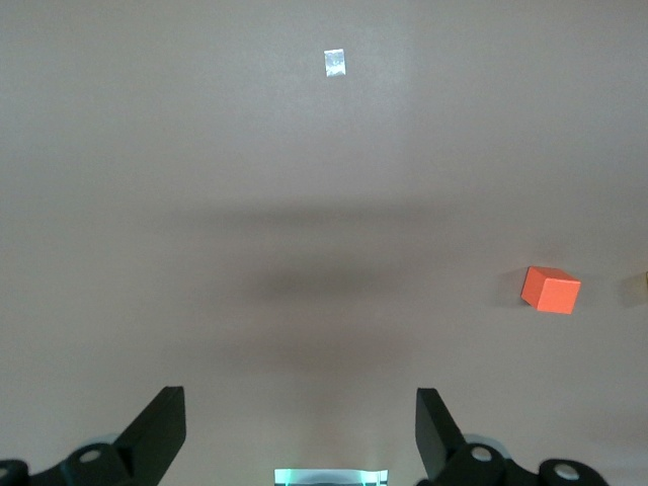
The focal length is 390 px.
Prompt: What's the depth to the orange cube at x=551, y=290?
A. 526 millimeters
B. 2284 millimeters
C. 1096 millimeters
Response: A

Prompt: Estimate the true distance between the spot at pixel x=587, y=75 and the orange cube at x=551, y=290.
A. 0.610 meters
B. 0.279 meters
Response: B

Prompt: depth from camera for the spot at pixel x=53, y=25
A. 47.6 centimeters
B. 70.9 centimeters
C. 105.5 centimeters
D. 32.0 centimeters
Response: A

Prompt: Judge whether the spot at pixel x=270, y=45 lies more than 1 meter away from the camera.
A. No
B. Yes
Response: A

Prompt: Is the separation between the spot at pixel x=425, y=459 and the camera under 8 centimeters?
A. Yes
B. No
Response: B

